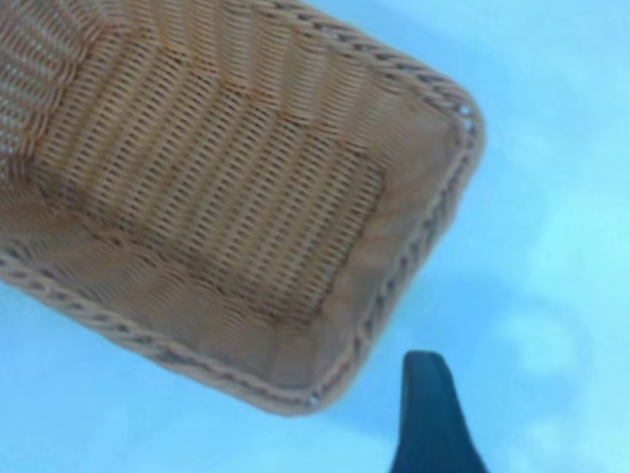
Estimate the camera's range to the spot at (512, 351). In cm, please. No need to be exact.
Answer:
About 41 cm.
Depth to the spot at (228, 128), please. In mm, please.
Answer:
About 430 mm.
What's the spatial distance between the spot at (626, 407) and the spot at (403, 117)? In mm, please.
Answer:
About 237 mm.
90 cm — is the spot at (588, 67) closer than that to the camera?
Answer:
Yep.
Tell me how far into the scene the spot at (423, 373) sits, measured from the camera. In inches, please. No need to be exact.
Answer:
About 4 in.
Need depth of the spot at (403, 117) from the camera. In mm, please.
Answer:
About 366 mm.
